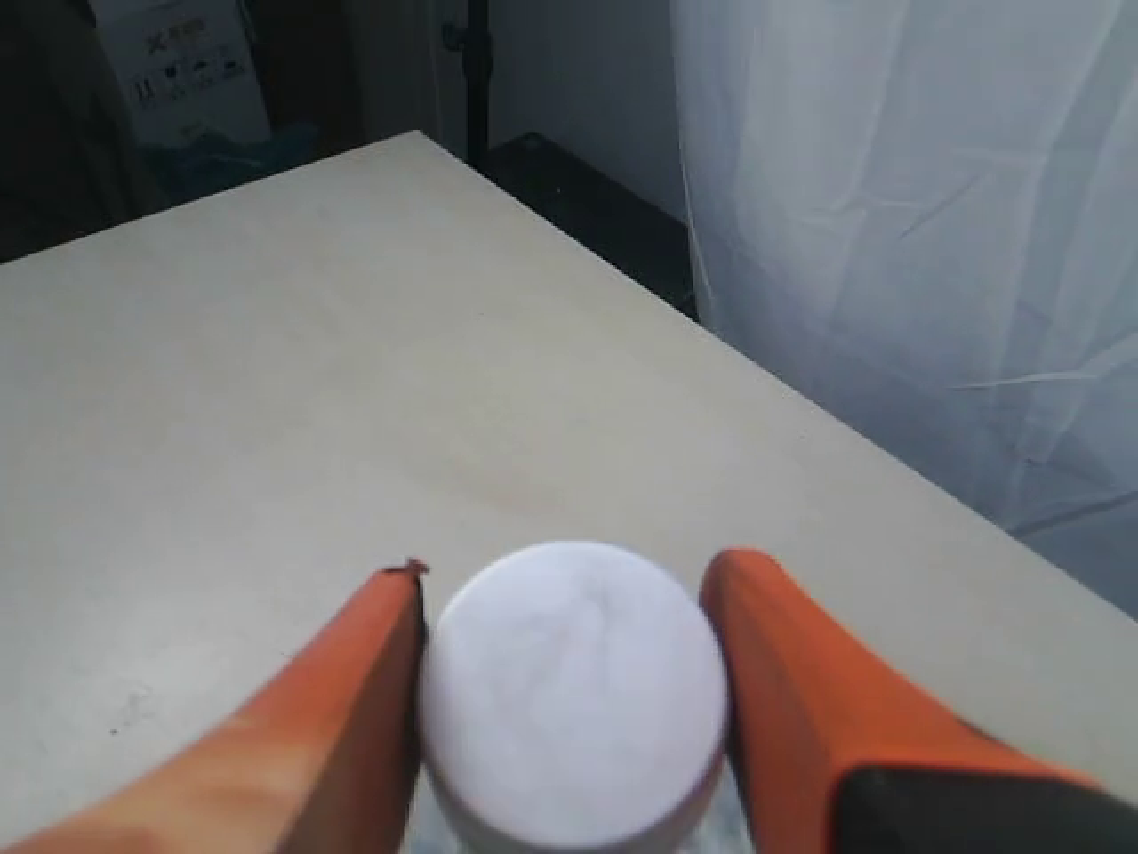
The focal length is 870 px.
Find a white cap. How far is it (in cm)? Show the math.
Position in the image: (575, 680)
Opposite edges: (420, 697), (726, 697)
Size in the image = 726 − 420 = 306 px
True size ≈ 3.3 cm
Depth = focal length × true size / size in the image = 870 × 3.3 / 306 = 9.4 cm
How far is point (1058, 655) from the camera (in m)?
0.438
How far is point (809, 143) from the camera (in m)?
0.563
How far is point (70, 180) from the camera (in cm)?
166.1
